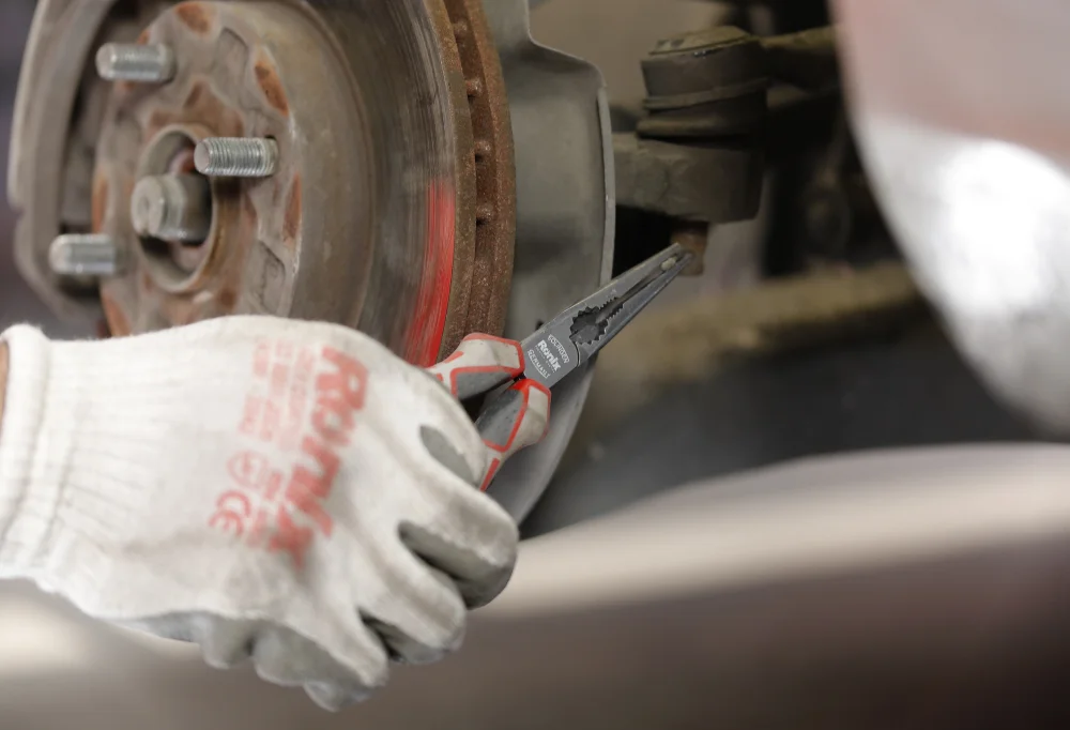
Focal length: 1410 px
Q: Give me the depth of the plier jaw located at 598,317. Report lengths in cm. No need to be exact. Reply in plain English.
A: The distance from the camera to the plier jaw located at 598,317 is 46 cm.
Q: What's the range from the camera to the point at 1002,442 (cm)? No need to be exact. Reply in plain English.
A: The camera sees the point at 1002,442 at a depth of 48 cm.
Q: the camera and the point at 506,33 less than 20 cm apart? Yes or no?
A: no
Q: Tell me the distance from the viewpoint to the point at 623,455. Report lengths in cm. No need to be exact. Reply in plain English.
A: The distance from the camera to the point at 623,455 is 52 cm.
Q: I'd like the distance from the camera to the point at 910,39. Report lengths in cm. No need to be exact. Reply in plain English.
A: The depth of the point at 910,39 is 45 cm.
